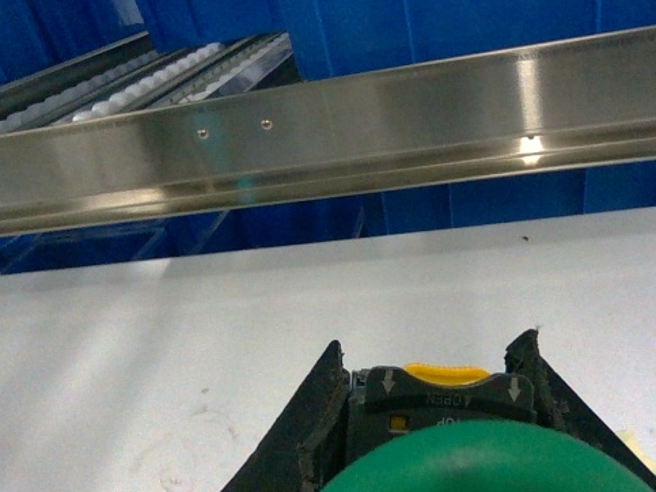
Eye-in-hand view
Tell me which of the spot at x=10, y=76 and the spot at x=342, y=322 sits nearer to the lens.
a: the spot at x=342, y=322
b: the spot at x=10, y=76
a
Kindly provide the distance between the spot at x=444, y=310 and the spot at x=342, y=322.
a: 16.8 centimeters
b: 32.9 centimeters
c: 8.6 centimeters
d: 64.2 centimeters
c
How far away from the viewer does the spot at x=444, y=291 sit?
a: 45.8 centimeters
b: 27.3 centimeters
a
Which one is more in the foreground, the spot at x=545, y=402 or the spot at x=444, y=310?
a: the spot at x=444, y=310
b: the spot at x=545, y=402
b
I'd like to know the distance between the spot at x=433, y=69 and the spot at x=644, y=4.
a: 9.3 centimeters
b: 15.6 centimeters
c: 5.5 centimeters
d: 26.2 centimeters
b
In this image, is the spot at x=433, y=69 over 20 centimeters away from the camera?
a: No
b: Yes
b
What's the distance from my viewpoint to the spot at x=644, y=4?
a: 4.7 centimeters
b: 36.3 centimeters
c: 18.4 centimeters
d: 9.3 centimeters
b
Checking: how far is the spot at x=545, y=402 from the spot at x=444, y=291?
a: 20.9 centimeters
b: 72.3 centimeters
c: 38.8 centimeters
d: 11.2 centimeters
c
